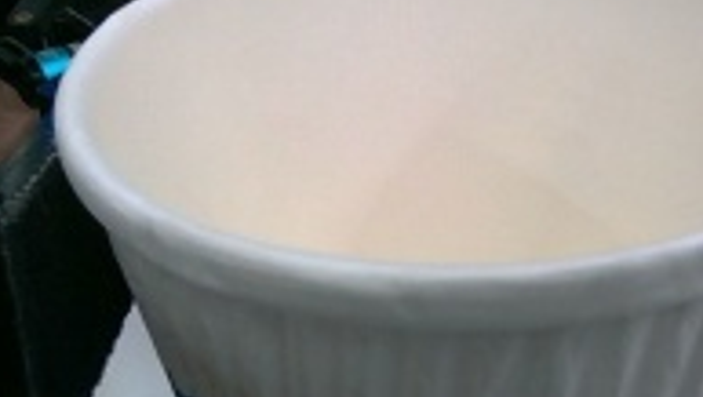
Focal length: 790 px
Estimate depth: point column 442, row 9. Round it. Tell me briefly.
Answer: Close to 4 inches.
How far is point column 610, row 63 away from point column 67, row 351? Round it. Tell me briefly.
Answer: Around 3 inches, point to point.
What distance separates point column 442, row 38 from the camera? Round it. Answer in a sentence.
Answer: The depth is 4 inches.
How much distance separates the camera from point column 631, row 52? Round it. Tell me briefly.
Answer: Around 4 inches.
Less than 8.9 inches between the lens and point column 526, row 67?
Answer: Yes.
